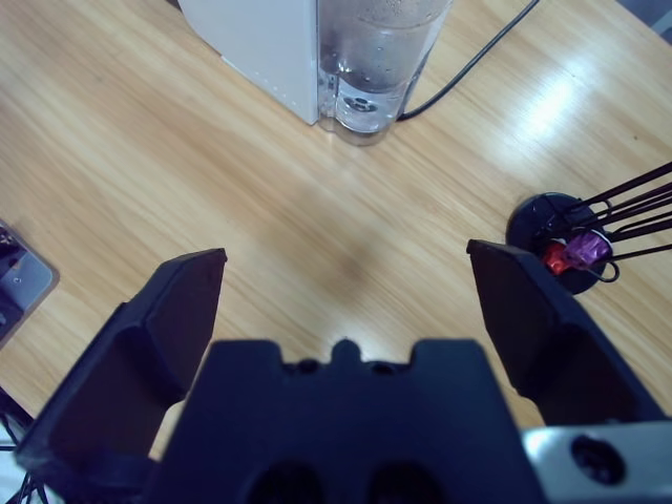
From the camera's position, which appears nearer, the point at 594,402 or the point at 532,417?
the point at 594,402

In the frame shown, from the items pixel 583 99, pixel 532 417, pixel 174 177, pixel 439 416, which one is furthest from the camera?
pixel 583 99

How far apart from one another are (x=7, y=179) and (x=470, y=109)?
488 mm

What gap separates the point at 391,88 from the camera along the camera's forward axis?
250 mm

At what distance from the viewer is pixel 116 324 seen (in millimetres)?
69

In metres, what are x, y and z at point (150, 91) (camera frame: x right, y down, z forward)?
(-0.203, -0.183, 0.323)

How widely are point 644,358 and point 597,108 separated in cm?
29.1

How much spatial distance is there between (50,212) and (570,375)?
41.1cm

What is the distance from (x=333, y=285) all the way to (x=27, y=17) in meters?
0.46

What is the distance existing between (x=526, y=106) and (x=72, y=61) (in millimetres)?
503

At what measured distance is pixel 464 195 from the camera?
0.34 m

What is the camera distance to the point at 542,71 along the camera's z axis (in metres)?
0.37

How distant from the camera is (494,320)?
10.0cm

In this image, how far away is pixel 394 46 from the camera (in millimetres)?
207

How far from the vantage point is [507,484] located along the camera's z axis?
3.9cm

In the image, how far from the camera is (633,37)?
1.272 ft

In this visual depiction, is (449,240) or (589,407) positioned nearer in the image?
(589,407)

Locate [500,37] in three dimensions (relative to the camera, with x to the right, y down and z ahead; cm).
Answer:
(18.5, -27.2, 36.5)

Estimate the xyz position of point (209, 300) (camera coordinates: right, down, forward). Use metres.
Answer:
(-0.045, 0.011, 0.104)

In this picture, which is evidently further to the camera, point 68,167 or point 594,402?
point 68,167

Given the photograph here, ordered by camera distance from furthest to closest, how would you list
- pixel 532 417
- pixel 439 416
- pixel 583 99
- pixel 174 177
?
1. pixel 583 99
2. pixel 174 177
3. pixel 532 417
4. pixel 439 416

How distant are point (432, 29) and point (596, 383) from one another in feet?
0.77

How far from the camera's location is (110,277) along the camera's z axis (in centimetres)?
29.1
